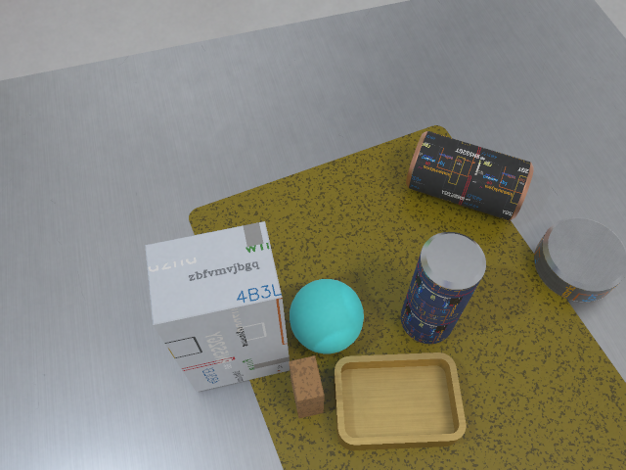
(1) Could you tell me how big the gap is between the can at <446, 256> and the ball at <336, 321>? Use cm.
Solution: 4cm
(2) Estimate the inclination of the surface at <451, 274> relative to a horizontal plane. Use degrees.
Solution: 0°
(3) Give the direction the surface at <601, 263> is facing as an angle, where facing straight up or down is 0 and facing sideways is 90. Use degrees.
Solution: 0°
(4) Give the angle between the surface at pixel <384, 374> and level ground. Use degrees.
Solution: 0°
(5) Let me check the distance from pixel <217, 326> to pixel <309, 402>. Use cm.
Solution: 12cm
